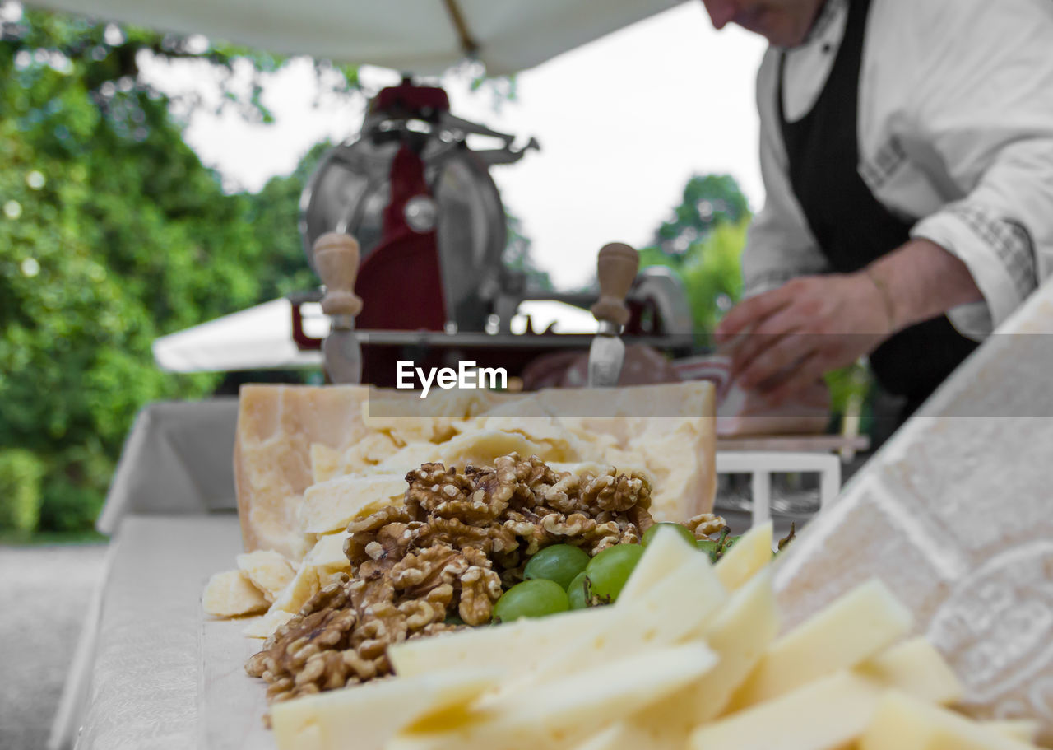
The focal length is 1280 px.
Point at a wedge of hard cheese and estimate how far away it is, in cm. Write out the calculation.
Position in the image: (454, 437)
Opposite edges: (235, 463), (711, 429)
Span in pixels = sqrt((711 - 235)^2 + (463 - 429)^2) = 477 px
Actual span ≈ 39.8 cm
Depth = focal length * actual span / span in pixels = 1280 * 39.8 / 477 = 106.8 cm
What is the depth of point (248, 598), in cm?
93.9
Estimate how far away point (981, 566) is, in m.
0.711
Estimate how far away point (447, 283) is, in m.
1.507
